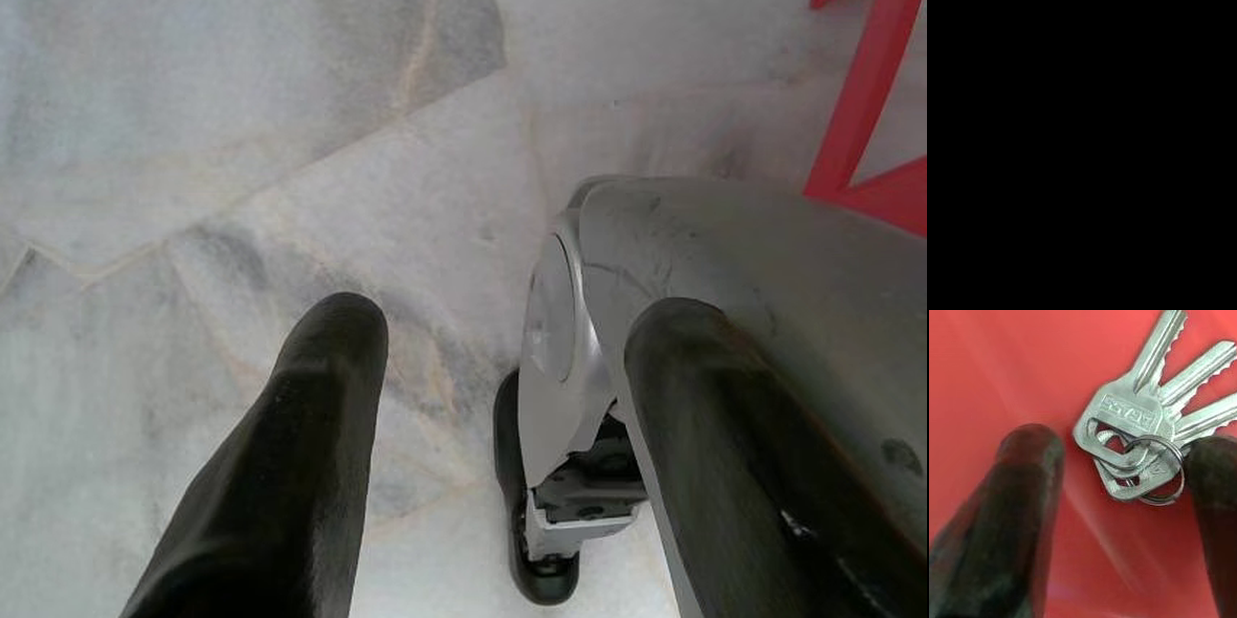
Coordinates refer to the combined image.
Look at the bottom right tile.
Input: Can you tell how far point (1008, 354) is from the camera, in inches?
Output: About 4.6 in
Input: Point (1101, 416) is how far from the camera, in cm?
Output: About 10.7 cm
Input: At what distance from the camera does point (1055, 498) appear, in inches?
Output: About 3.2 in
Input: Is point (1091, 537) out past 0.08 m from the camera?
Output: Yes
